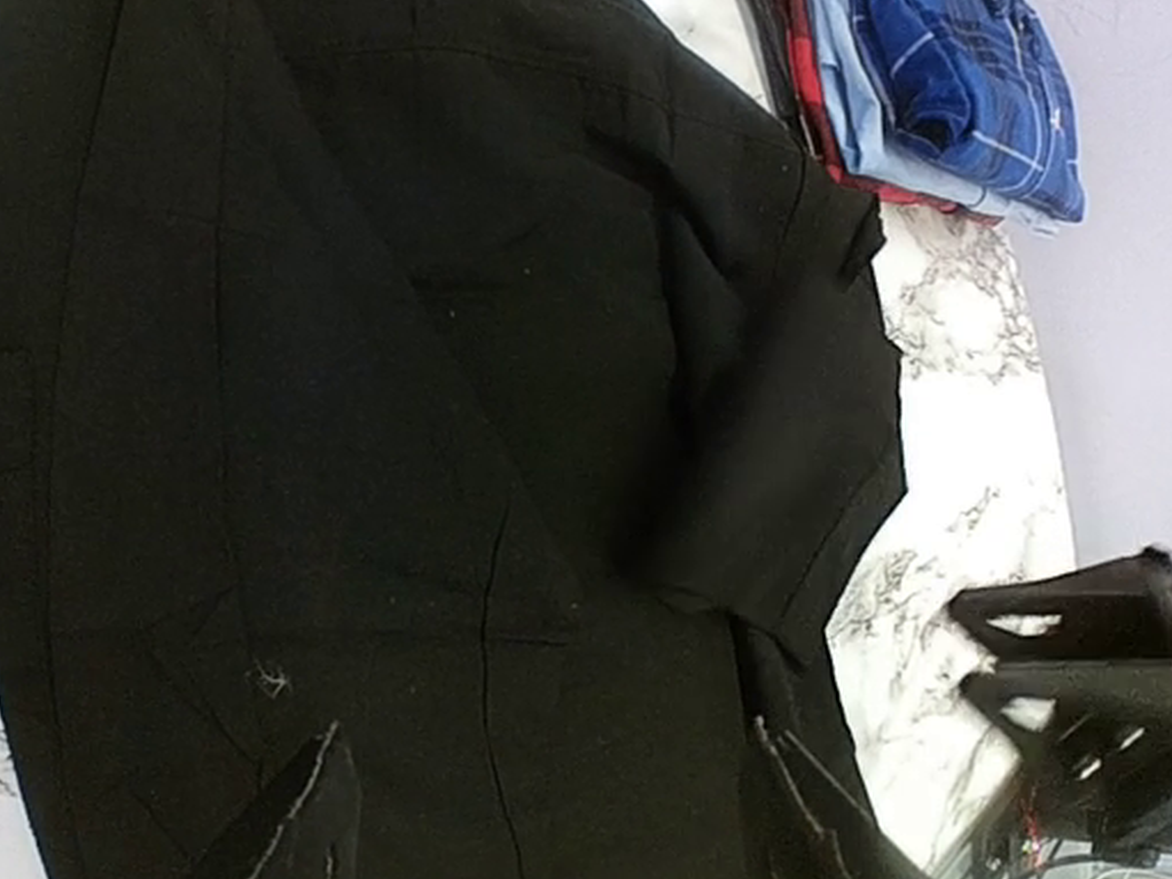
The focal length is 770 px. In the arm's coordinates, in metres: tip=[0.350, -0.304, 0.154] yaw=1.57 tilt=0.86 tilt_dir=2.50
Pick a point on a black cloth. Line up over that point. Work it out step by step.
Black cloth: at (397, 294)
Spot straight below the gripper: (278, 652)
Gap right in the picture: about 0.033 m
Gap up in the picture: about 0.108 m
Picture right, in the arm's axes = (cos(yaw), sin(yaw)) = (cos(1.57), sin(1.57)) = (0.001, 1.000)
Picture up, in the arm's axes = (-sin(yaw), cos(yaw)) = (-1.000, 0.001)
Move = gap right * picture right + gap up * picture up = 0.033 * (0.001, 1.000) + 0.108 * (-1.000, 0.001) = (-0.108, 0.033) m
Target = tip + move = (0.350, -0.304) + (-0.108, 0.033) = (0.242, -0.271) m
Distance to move = sqrt((-0.108)^2 + 0.033^2) = 0.113 m
Lined up before moving (within 0.02 m)? 0.113 >= 0.02, so no
